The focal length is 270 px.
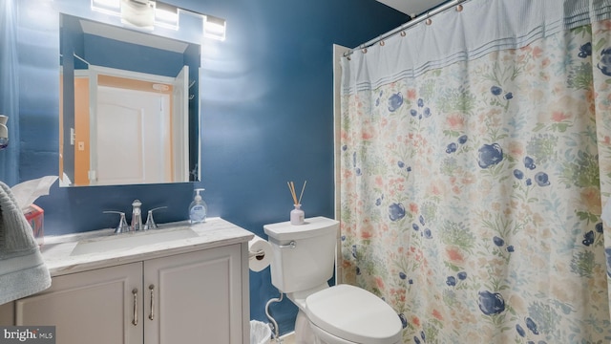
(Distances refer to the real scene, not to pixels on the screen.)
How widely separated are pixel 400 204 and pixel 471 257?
0.46 m

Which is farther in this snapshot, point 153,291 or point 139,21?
point 139,21

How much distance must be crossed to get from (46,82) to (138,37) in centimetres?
43

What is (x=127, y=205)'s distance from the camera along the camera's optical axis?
4.25ft

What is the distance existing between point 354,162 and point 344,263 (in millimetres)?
752

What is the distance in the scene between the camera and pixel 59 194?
3.83ft

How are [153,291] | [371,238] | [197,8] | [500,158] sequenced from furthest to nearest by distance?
[371,238] → [197,8] → [500,158] → [153,291]

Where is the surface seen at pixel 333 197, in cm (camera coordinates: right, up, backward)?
(21, -19, -202)

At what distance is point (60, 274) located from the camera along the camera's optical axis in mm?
830

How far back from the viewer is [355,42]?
2.10m

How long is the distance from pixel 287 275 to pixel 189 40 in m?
1.39

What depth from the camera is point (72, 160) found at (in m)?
1.17

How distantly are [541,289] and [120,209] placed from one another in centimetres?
185

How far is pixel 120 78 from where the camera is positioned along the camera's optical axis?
128 cm

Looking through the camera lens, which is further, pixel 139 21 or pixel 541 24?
pixel 139 21

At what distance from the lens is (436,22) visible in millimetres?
1404

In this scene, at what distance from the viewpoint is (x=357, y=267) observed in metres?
1.93

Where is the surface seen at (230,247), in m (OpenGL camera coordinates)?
(-0.31, -0.31, -1.13)

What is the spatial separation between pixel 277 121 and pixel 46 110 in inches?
42.8

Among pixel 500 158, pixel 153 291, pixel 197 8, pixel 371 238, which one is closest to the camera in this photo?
pixel 153 291

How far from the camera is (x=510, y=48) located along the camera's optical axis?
3.82 ft

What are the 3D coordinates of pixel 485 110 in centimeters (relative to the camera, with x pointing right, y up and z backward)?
(81, 28, -122)

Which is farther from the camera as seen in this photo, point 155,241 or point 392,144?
point 392,144
